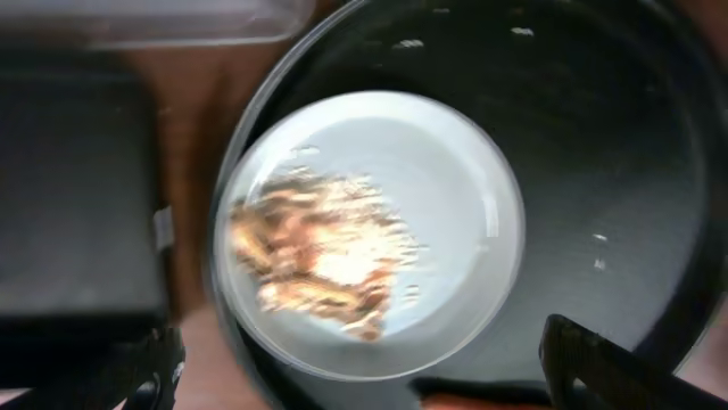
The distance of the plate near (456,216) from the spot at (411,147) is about 58 mm.
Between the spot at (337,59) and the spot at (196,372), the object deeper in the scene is the spot at (196,372).
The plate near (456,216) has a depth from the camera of 252 mm.
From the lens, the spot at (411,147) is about 236 mm away.
